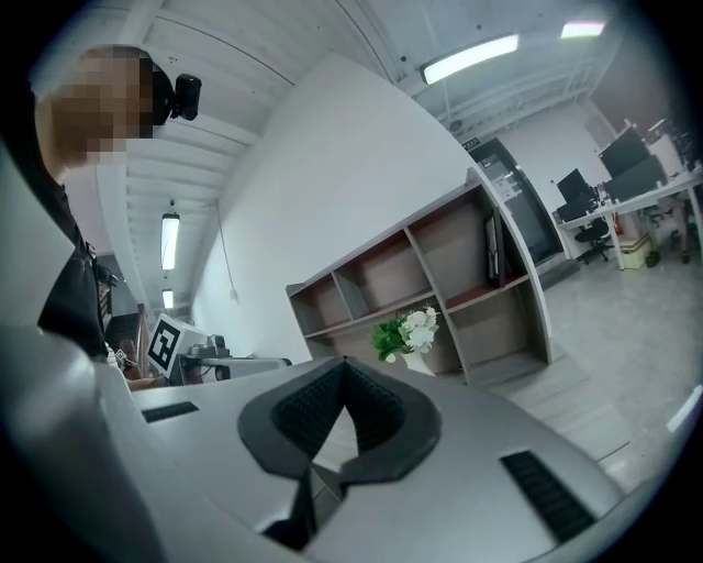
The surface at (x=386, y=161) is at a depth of 61.4 cm.
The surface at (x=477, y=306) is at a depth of 48.8 cm.
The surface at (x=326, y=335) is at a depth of 84.4 cm.
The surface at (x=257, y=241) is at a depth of 114.7 cm.
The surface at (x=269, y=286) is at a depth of 109.9 cm.
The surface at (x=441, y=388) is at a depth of 6.5 cm.
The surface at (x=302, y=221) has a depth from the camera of 88.7 cm.
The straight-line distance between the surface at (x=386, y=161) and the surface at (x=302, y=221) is 53.1 cm.
